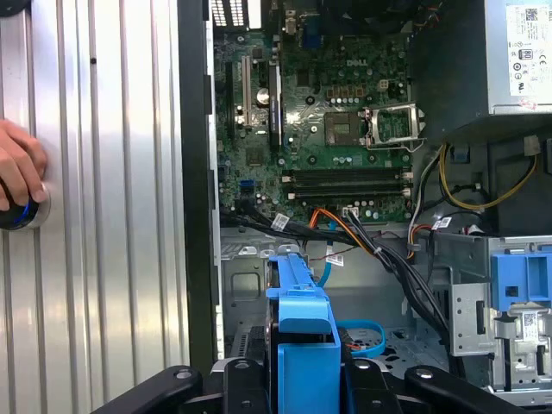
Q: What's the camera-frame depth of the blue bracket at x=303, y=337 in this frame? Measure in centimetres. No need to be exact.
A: 12 centimetres
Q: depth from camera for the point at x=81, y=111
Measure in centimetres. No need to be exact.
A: 44 centimetres
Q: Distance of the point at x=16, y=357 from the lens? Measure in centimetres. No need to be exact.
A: 44 centimetres
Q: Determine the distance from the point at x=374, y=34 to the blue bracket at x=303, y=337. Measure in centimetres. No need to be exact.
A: 37 centimetres
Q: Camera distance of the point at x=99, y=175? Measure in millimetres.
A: 445 millimetres
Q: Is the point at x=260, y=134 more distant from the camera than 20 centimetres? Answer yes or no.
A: yes
